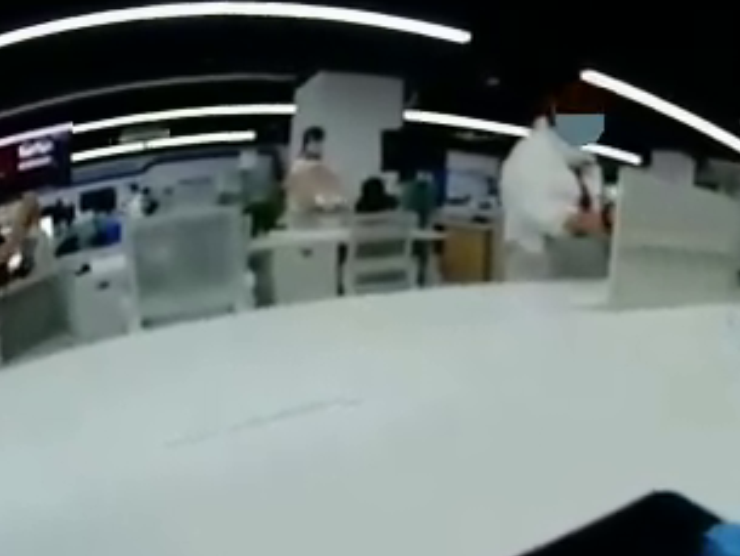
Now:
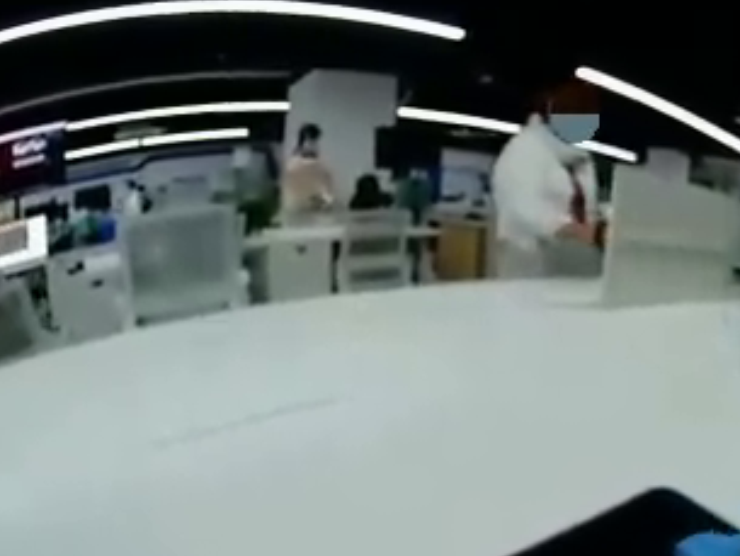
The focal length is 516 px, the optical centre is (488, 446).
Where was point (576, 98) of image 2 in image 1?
[581, 99]
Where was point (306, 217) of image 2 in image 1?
[312, 219]
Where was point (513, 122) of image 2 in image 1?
[519, 125]
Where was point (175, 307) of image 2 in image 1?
[181, 309]
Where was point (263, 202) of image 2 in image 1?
[269, 204]
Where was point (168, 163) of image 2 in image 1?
[174, 166]
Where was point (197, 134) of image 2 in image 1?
[203, 137]
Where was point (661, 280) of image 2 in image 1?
[666, 283]
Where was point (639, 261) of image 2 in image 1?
[644, 263]
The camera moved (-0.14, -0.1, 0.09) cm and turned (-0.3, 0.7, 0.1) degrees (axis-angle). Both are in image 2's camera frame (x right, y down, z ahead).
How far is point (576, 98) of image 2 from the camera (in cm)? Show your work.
In image 1: (581, 99)
Lens distortion: too large to triangulate
Depth ~ 154.4 cm
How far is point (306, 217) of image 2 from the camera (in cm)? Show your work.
In image 1: (312, 219)
Lens distortion: too large to triangulate
Depth ~ 362.2 cm
